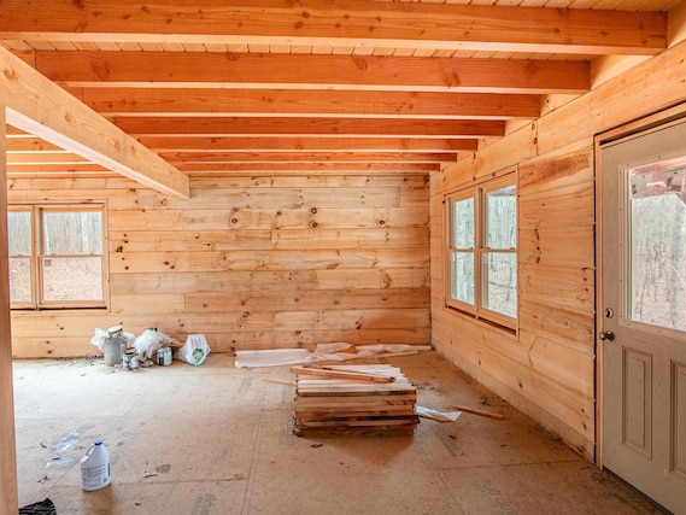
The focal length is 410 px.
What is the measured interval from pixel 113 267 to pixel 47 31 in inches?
156

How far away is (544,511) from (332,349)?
11.0 feet

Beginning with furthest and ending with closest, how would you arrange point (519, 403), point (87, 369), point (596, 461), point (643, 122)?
1. point (87, 369)
2. point (519, 403)
3. point (596, 461)
4. point (643, 122)

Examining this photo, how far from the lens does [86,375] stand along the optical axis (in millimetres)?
4488

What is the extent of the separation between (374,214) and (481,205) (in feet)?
5.37

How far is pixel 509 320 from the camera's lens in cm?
368

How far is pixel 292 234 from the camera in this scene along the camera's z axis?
17.6 feet

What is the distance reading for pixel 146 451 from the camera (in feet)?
9.19

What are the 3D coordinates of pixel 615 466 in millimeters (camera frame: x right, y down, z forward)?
(1619, 1242, 2511)

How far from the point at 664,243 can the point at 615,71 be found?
40.2 inches

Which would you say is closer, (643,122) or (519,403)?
(643,122)

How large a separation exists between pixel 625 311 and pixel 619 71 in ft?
4.46

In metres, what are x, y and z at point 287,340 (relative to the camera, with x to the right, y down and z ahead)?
(-0.74, 1.10, 5.39)

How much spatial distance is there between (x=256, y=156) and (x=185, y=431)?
273cm

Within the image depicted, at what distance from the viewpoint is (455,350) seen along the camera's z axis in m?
4.83

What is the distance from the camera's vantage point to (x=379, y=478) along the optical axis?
2.50 meters

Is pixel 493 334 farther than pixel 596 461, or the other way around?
pixel 493 334

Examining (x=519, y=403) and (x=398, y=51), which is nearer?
(x=398, y=51)

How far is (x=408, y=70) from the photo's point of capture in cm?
244

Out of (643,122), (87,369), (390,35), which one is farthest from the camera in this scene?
(87,369)

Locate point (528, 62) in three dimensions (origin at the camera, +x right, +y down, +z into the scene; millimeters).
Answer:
(1130, -1193, 2554)

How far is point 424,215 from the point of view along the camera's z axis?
5.56m

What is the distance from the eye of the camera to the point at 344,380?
3.30 m
